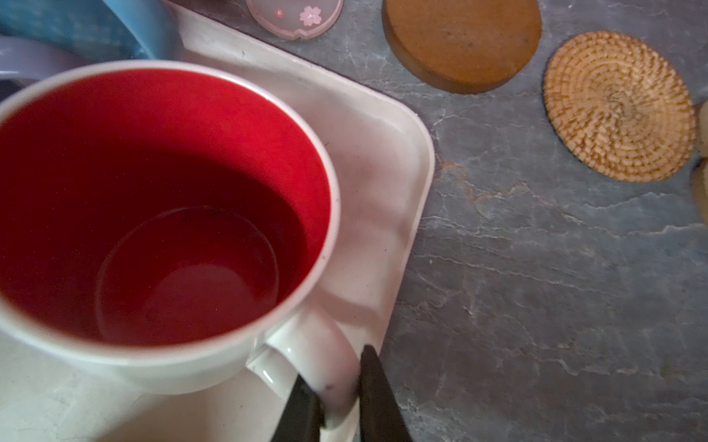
### Is the spot at pixel column 375, row 213 less than 10 centimeters out from the lens? Write 1 for yes and 0 for no.
0

### Please report the distance between the lens and the spot at pixel column 74, row 146. (Unit: centimetres) Leave out the unit.
7.5

### Tell me the distance from the viewpoint to the spot at pixel column 275, row 8. (Unit: centimetres) Leave out the unit.
17.9

### I want to know how far the spot at pixel column 443, row 411 is from the camera. (Unit: centimetres) Leave out the unit.
15.8

